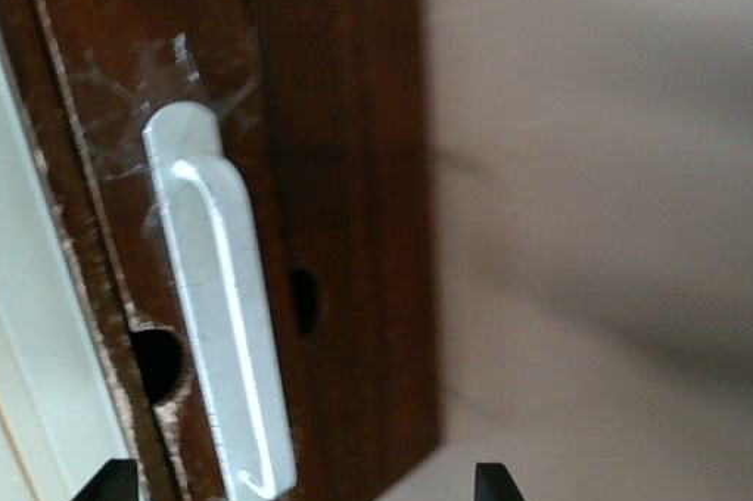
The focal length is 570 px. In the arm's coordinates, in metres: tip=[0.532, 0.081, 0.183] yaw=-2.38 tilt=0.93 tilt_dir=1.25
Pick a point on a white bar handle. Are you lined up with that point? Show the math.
White bar handle: pixel (201, 192)
Going straight down, the gripper lands at: (628, 226)
Offset right in the picture: about -0.115 m
Offset up in the picture: about 0.028 m
Picture right, in the arm's axes = (cos(yaw), sin(yaw)) = (cos(-2.38), sin(-2.38)) = (-0.724, -0.690)
Picture up, in the arm's axes = (-sin(yaw), cos(yaw)) = (0.690, -0.724)
Move = offset right * picture right + offset up * picture up = -0.115 * (-0.724, -0.690) + 0.028 * (0.690, -0.724) = (0.103, 0.059) m
New position = tip + move = (0.532, 0.081) + (0.103, 0.059) = (0.635, 0.140) m
Length of the move = sqrt(0.103^2 + 0.059^2) = 0.119 m
Lined up (within 0.02 m)? 0.119 >= 0.02, so no
